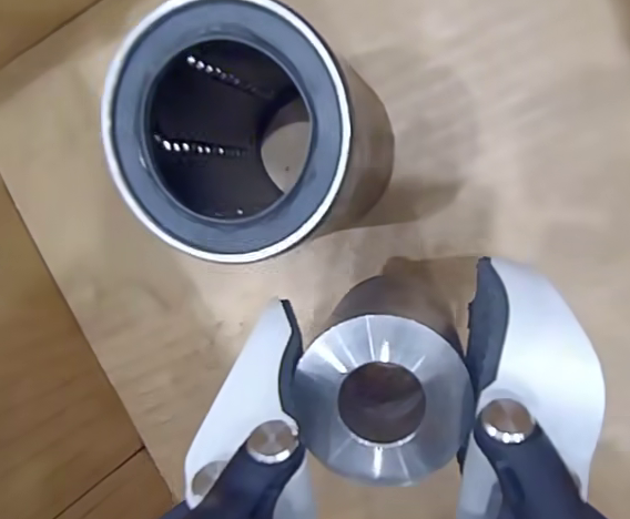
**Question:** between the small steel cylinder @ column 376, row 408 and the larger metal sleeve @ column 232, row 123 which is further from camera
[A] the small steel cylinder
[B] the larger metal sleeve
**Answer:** [B]

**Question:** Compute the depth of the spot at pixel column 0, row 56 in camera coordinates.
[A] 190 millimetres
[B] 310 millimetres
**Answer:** [A]

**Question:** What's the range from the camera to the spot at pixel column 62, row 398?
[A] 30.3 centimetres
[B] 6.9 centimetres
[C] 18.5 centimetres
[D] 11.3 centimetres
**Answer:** [C]

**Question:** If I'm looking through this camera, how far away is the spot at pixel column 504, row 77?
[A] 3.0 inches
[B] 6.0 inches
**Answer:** [B]

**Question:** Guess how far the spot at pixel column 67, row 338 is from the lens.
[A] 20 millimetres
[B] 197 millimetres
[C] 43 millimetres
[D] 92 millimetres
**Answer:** [B]

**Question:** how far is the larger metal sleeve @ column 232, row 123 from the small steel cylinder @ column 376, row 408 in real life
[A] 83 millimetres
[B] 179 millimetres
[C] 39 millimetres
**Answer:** [A]

